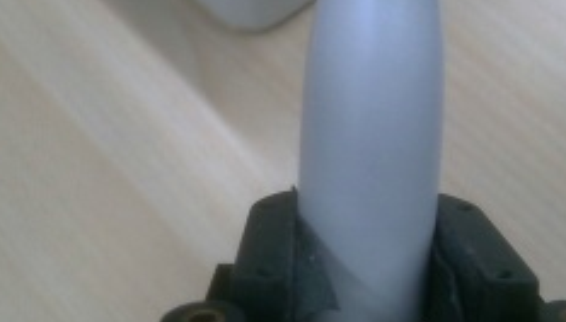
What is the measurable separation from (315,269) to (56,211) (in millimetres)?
172

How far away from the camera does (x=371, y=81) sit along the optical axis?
0.270ft

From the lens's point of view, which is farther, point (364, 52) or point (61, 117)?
point (61, 117)

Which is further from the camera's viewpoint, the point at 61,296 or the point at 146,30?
the point at 146,30

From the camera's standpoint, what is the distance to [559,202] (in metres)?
0.227

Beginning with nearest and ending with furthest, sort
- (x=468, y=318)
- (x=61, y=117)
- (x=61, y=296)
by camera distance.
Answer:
(x=468, y=318) < (x=61, y=296) < (x=61, y=117)

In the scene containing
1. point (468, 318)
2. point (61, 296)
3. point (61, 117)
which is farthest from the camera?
point (61, 117)

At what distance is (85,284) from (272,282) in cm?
16.8

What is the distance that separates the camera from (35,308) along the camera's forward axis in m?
0.212

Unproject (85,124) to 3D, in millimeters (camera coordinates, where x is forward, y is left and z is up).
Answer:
(244, 89, 16)

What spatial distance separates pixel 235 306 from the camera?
7.2 centimetres

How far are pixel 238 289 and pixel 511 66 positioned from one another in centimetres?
22.7

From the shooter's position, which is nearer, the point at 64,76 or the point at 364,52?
the point at 364,52

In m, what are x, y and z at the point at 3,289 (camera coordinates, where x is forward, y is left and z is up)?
(0.215, 0.113, -0.052)

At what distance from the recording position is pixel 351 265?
0.087 meters

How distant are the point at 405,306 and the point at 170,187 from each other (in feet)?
0.522

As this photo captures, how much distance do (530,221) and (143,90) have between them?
185 mm

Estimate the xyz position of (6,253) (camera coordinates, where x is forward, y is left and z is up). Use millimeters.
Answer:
(221, 114, -38)

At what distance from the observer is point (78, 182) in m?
0.233

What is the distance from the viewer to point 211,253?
22.0 cm

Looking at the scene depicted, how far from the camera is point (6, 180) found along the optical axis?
0.234 metres

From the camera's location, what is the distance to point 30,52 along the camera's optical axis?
0.259 meters
